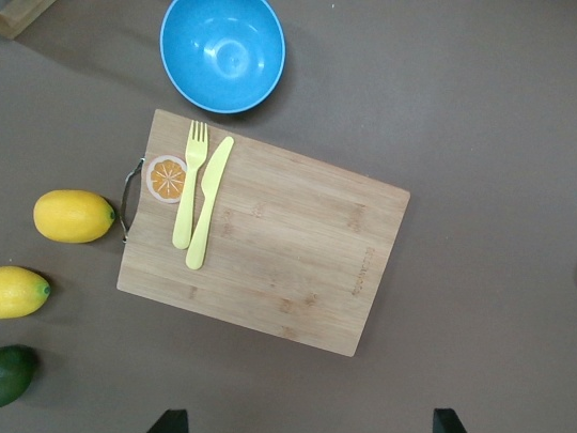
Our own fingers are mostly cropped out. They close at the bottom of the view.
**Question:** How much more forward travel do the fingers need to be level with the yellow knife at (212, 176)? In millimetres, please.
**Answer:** About 357 millimetres.

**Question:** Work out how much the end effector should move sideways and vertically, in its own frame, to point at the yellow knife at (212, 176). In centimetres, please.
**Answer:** It's 14.5 centimetres left and 13.5 centimetres up in the gripper's frame.

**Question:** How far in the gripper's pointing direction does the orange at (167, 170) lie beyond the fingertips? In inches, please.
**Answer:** 13.9 inches in the pointing direction.

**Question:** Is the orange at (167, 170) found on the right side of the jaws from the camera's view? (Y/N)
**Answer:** N

